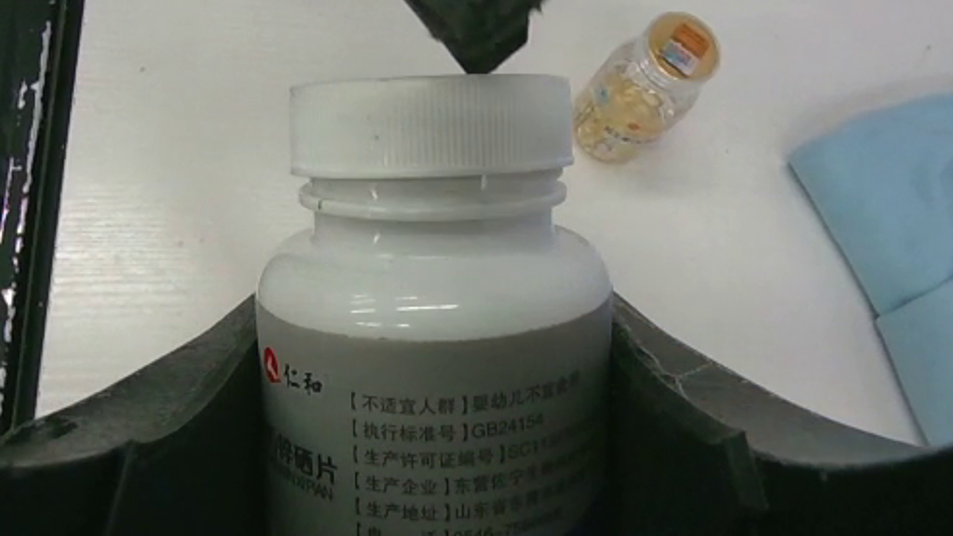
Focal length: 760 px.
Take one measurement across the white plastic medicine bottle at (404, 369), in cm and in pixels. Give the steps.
Physical size ≈ 4.6 cm
Opposite edges: (261, 369), (608, 369)
Apparent size = 608 - 261 = 347 px
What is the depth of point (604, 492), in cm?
10.8
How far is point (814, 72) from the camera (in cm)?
49.8
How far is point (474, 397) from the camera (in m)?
0.087
